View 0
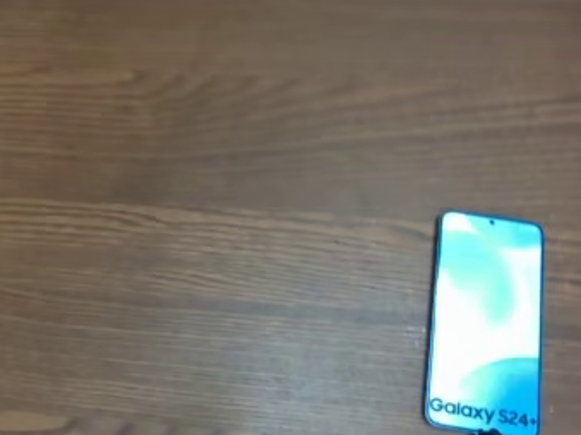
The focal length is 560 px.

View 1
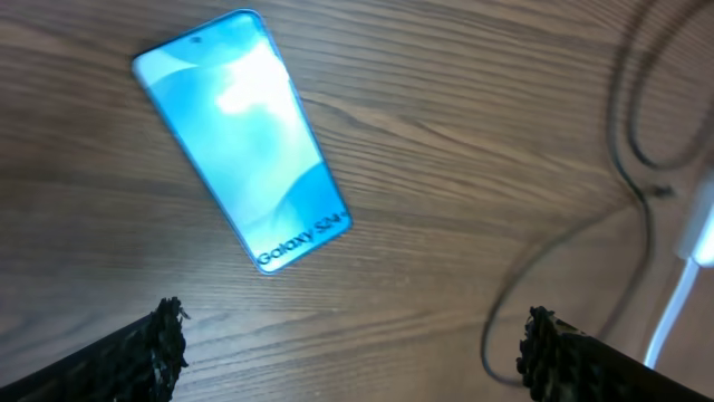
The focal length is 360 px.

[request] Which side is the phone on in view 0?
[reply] right
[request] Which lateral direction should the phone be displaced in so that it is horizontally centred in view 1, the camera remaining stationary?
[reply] right
